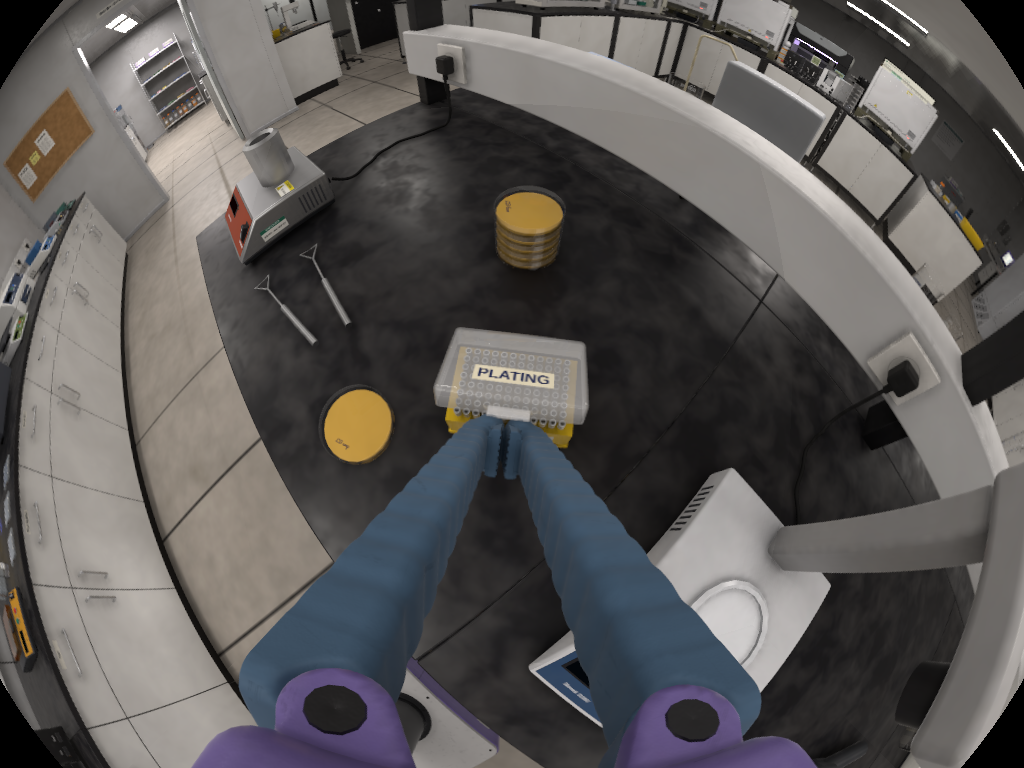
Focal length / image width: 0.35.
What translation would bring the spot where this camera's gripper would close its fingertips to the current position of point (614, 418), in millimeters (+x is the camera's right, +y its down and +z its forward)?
(122, -13, 85)

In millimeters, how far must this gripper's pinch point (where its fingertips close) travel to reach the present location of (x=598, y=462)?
124

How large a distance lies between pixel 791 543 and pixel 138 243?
14.218ft

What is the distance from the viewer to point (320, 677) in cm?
3.5

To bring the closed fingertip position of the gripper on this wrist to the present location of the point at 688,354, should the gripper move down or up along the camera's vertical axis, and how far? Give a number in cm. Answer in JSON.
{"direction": "up", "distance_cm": 8.9}

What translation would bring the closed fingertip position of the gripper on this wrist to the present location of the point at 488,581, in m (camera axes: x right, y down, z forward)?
(-0.016, 0.145, 0.018)

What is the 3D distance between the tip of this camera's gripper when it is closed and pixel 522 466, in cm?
4.9

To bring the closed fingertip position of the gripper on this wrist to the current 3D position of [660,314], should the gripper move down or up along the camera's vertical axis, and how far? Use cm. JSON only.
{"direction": "up", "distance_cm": 14.3}

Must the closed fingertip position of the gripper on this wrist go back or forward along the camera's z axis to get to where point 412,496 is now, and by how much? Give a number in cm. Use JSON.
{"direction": "back", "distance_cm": 17.4}

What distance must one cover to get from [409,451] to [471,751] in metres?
1.014

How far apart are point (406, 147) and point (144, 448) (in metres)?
2.010

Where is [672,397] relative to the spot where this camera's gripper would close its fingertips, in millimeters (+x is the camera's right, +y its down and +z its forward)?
(198, -35, 95)

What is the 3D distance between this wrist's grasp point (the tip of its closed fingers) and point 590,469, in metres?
0.117

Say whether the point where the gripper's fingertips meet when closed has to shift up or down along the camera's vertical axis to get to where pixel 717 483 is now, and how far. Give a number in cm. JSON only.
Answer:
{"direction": "down", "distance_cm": 4.7}

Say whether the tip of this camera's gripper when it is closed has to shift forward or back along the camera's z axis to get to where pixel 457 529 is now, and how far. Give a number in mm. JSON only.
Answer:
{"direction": "back", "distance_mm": 146}

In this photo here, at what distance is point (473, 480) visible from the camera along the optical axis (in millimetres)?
197

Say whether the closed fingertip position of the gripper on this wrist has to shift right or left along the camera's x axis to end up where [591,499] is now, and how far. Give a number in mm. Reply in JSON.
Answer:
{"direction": "right", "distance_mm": 42}

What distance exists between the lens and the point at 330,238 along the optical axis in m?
0.490

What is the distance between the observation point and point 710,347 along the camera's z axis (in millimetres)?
421

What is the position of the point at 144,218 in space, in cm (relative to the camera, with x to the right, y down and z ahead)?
(-367.9, -165.7, 189.6)
